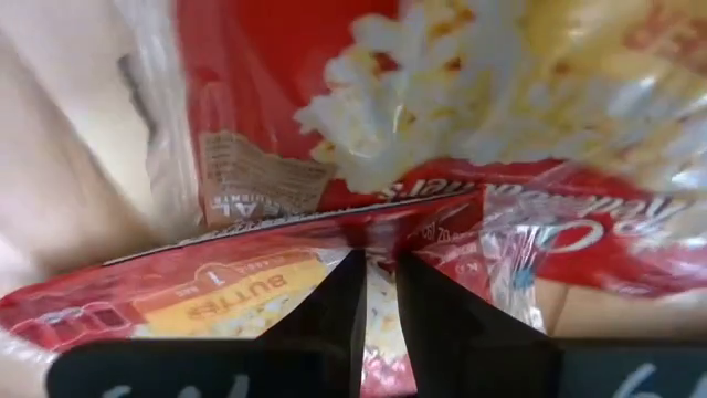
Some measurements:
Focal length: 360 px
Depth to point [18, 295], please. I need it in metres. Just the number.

0.116

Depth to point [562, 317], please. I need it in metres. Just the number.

0.137

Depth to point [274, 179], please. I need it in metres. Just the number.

0.093

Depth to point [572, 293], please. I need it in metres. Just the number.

0.129

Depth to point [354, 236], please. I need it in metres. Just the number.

0.101

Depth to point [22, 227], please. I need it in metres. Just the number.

0.105

